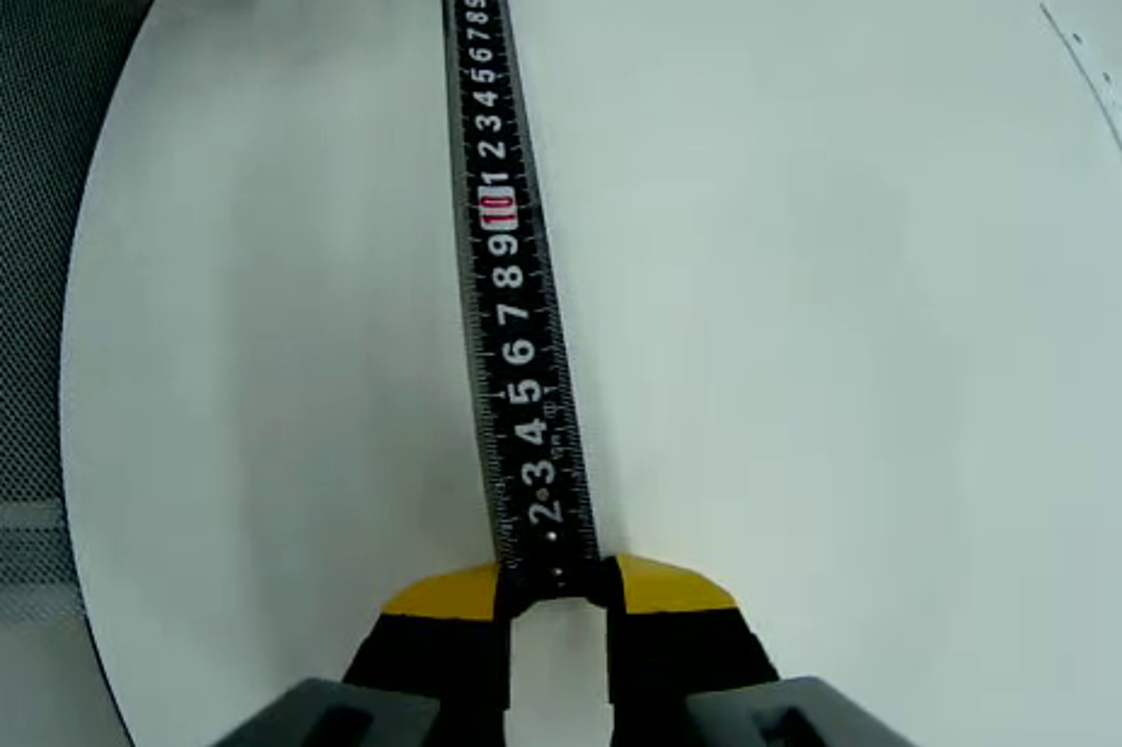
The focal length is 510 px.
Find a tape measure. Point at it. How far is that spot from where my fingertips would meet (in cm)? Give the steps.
Where the fingertips would meet: pixel (578, 556), depth ≈ 12.5 cm
Tape measure: pixel (521, 383), depth ≈ 11.8 cm
Ahead = object depth - fingertip depth = 11.8 - 12.5 = -0.7 cm
Right of the fingertips ≈ -1.4 cm
Down from the fingertips ≈ -4.8 cm
Total distance = √(ahead² + right² + down²) = √((-0.7)² + (-1.4)² + (-4.8)²) = 5.0 cm
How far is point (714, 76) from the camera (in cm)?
15.4
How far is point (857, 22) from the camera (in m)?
0.160
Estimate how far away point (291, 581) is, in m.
0.124
